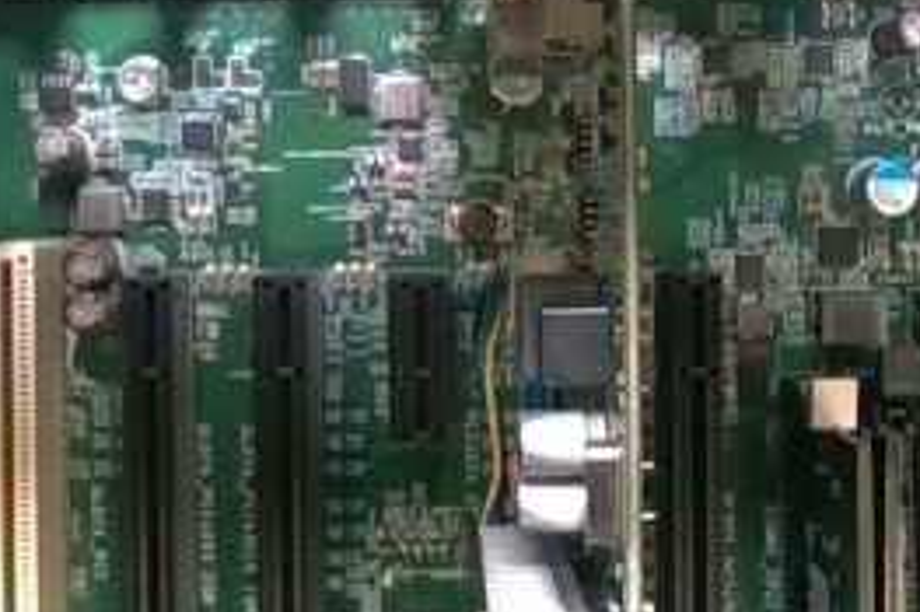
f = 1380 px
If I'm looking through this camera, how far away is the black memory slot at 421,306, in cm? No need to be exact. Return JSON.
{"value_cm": 21}
